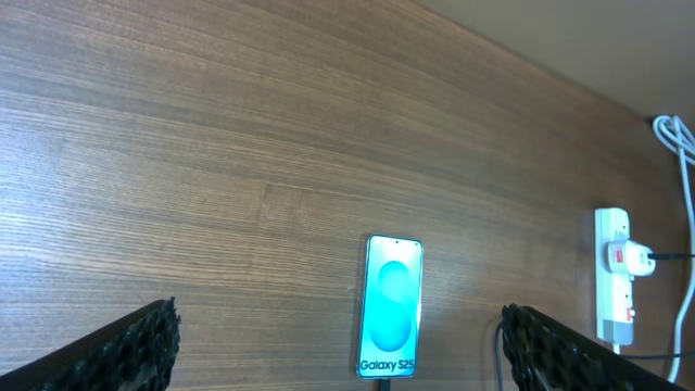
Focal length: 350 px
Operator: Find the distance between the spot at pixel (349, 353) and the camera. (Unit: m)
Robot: 0.357 meters
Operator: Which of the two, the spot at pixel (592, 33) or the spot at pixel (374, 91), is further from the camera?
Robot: The spot at pixel (592, 33)
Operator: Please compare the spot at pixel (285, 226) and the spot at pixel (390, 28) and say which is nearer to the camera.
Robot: The spot at pixel (285, 226)
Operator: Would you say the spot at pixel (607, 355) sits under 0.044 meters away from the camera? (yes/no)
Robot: No
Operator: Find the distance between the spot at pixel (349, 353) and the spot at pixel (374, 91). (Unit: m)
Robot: 0.293 meters
